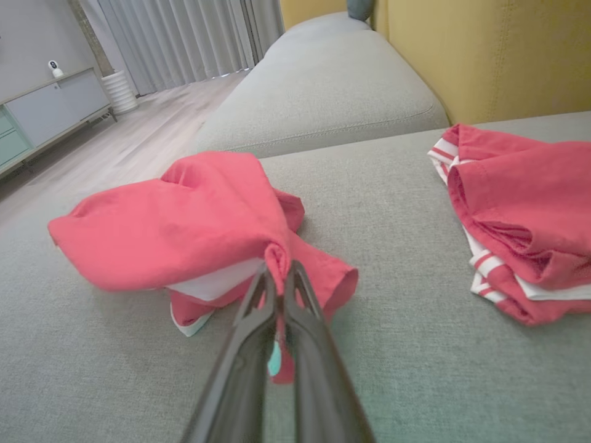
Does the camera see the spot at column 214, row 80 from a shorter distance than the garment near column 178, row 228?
no
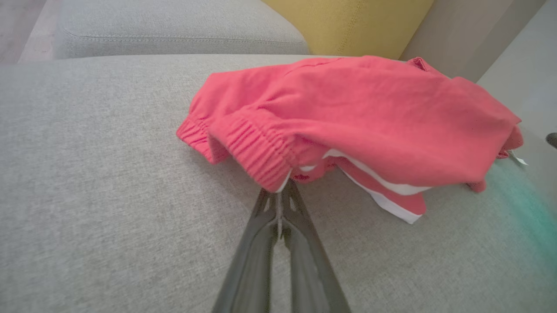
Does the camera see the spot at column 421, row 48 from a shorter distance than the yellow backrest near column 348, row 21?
no
